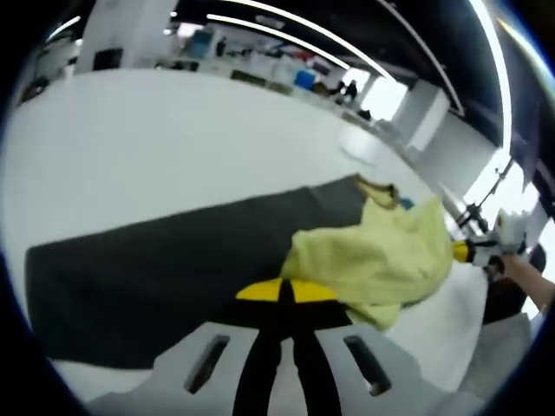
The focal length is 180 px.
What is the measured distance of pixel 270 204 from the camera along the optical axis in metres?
0.191

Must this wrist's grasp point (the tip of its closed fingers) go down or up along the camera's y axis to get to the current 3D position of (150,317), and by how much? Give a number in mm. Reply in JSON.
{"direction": "down", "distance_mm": 18}

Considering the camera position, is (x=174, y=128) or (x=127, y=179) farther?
(x=174, y=128)

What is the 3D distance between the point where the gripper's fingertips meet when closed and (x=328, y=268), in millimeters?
34

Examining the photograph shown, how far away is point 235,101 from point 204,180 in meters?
0.362

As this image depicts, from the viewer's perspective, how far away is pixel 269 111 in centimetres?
47.7

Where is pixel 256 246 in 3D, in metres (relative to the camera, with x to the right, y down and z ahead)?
(-0.023, 0.035, 0.146)

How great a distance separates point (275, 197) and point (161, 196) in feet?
0.387

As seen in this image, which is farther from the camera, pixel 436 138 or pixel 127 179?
pixel 436 138

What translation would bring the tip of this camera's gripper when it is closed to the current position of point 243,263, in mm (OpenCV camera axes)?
(-28, -6, 6)

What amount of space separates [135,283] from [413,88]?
530.0 cm

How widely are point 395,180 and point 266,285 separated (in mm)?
574

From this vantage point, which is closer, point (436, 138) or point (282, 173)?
point (282, 173)

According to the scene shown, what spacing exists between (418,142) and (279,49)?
15.010 ft

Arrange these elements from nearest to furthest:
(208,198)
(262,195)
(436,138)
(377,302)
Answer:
1. (377,302)
2. (208,198)
3. (262,195)
4. (436,138)

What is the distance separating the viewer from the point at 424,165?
3.703 metres

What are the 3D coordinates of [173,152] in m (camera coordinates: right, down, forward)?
(-0.135, -0.062, 0.190)

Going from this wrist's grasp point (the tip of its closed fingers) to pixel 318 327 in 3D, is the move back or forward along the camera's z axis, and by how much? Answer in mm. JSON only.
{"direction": "back", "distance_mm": 63}

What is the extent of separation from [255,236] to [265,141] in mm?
203

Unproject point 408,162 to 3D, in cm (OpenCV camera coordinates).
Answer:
(251.1, -81.1, 304.6)

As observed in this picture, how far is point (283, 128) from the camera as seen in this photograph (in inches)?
15.69

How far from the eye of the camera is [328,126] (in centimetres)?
64.0

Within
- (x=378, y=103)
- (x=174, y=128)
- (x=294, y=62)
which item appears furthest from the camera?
(x=378, y=103)

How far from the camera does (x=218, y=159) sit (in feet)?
0.708

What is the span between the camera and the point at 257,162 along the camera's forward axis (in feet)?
0.809

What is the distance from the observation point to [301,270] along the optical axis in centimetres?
11.6

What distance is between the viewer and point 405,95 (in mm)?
3334
